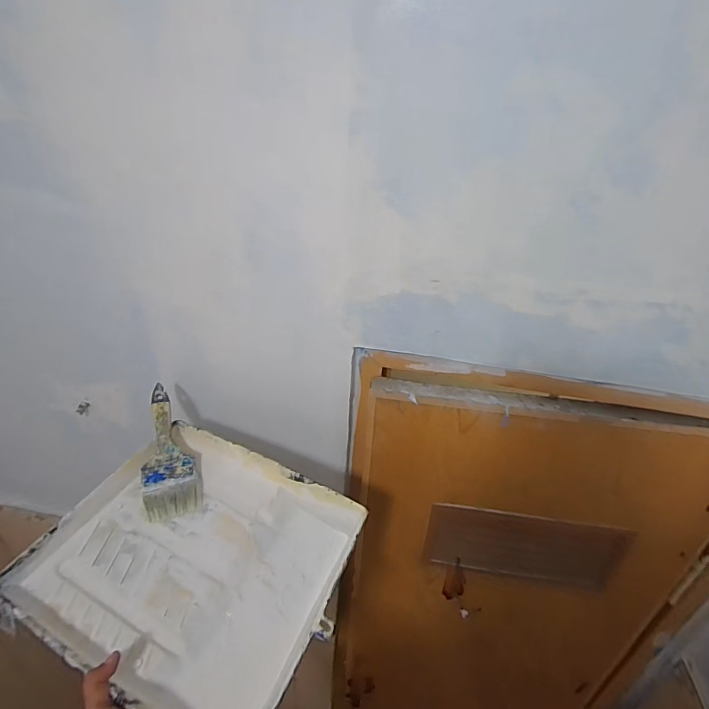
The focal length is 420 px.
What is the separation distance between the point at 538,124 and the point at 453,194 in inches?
4.47

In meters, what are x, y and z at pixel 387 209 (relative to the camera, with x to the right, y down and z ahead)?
(0.043, -0.188, 0.550)

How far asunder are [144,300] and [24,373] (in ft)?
1.474

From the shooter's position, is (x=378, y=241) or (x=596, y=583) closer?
(x=378, y=241)

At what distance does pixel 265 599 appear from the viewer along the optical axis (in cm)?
53.5

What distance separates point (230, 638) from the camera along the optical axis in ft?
1.650

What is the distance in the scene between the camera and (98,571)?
1.705 feet

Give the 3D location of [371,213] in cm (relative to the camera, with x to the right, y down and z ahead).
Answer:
(2.3, -18.5, 55.7)

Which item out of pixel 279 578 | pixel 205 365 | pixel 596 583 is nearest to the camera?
pixel 279 578

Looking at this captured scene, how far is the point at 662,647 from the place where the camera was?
3.038ft

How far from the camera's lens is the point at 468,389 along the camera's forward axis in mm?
684

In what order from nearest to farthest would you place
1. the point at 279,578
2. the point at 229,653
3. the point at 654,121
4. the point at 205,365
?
1. the point at 654,121
2. the point at 229,653
3. the point at 279,578
4. the point at 205,365

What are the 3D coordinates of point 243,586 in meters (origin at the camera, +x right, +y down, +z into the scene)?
(-0.141, 0.293, 0.537)

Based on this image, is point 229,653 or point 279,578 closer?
point 229,653

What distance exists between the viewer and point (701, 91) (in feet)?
1.391

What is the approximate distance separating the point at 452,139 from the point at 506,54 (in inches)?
3.65

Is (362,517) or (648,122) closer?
(648,122)

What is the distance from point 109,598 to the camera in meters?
0.499

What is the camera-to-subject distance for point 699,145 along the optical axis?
1.464ft

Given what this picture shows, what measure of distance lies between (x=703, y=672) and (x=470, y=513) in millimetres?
556

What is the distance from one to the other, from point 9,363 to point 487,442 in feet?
3.171

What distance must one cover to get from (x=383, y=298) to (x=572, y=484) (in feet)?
1.579

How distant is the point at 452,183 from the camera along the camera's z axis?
51.9cm
